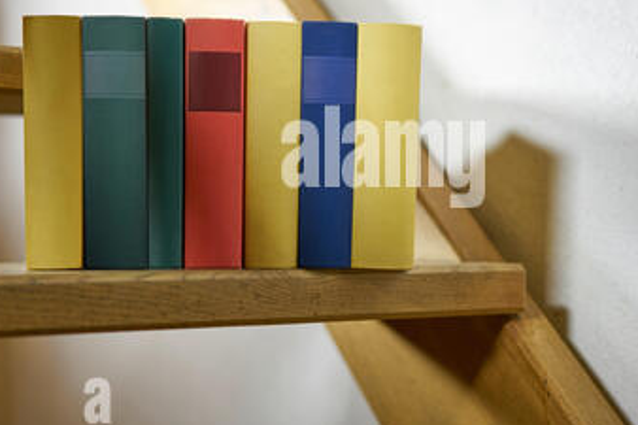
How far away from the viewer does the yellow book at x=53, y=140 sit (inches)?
40.9 inches
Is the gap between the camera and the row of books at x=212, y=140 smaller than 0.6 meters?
no
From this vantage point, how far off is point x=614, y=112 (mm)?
1131 millimeters
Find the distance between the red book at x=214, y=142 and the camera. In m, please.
1.065 meters
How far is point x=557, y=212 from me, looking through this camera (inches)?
46.8 inches
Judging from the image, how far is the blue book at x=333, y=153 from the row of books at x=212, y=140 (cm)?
10.0 centimeters
